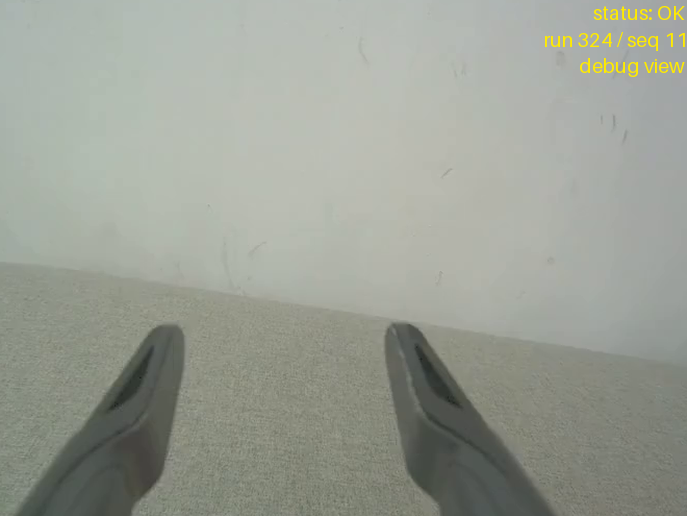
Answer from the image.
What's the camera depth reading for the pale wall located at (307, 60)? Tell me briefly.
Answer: Roughly 534 mm.
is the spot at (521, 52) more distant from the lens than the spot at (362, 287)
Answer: no
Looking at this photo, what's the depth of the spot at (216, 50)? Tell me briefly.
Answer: About 525 mm from the camera.
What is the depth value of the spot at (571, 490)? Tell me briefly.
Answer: It's about 303 mm away.
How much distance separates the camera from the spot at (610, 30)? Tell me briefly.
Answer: About 535 mm.
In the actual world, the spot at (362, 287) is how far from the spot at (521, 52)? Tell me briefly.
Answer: They're about 309 mm apart.
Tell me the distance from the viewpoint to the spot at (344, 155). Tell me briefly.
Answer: Close to 575 mm.
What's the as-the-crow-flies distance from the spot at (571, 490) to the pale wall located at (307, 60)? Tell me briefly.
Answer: Around 442 mm.
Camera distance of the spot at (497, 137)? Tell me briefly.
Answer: 575 mm from the camera.
